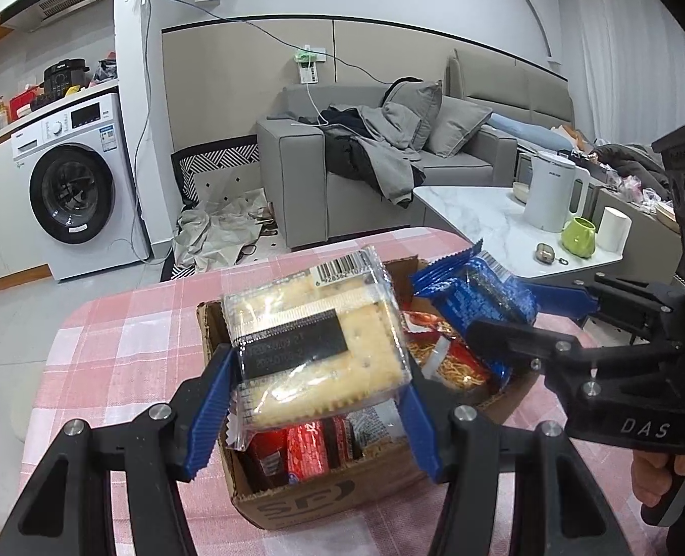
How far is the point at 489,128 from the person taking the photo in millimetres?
1929

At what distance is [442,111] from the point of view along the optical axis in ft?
6.071

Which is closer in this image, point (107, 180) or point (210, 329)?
point (210, 329)

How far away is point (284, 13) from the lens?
4.897 feet

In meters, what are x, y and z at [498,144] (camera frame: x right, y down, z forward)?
(1.082, -0.894, 1.784)

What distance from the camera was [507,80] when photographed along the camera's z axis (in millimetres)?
2313

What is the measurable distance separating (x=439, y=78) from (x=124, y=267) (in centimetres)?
279.8

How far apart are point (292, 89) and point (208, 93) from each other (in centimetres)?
56.2

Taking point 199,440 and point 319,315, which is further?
point 319,315

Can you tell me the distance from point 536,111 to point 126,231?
3924mm

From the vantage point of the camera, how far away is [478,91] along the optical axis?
2268 mm

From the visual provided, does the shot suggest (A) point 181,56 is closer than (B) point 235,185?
Yes

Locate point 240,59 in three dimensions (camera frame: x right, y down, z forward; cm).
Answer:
(-63.9, -143.8, 158.5)

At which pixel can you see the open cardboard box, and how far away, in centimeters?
[322, 502], 17.7 centimeters

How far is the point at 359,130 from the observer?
5.207ft

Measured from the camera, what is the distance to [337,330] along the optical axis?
0.366ft

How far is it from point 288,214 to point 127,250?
3.041 feet

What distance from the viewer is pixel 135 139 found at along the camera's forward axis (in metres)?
1.115
